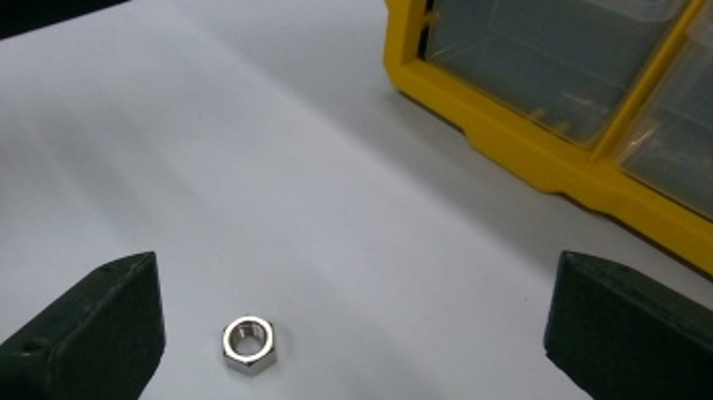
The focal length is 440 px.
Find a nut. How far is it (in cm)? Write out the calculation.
Position in the image: (246, 327)
Opposite edges: (249, 317), (249, 374)
Size in the image = 374 − 317 = 57 px
Real size ≈ 2.3 cm
Distance from the camera = focal length × real size ÷ size in the image = 440 × 2.3 ÷ 57 = 17.8 cm
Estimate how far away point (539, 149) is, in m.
0.22
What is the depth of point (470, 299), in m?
0.20
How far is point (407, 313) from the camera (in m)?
0.19
